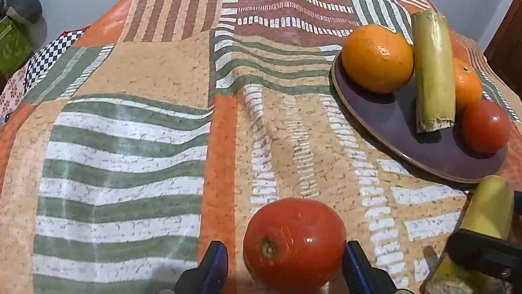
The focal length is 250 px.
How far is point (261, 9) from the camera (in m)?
0.266
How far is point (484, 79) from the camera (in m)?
0.277
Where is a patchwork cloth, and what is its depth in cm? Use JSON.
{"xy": [193, 109], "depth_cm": 18.0}
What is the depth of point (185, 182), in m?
0.135
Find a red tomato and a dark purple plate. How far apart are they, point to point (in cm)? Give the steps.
Red tomato: pixel (293, 246), depth: about 9.6 cm
Dark purple plate: pixel (441, 153), depth: about 18.1 cm
Gap in the image plane: about 13.6 cm
Depth gap = 18.1 - 9.6 = 8.5 cm
Straight-line distance = sqrt(gap in the image plane^2 + depth gap^2) = sqrt(13.6^2 + 8.5^2) = 16.0 cm
